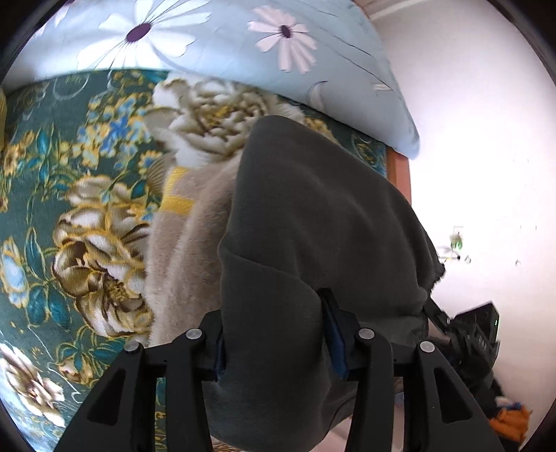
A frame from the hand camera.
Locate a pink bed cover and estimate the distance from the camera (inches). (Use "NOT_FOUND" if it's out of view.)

NOT_FOUND

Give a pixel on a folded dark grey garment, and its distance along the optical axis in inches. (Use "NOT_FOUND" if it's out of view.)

column 312, row 226, 4.9 inches

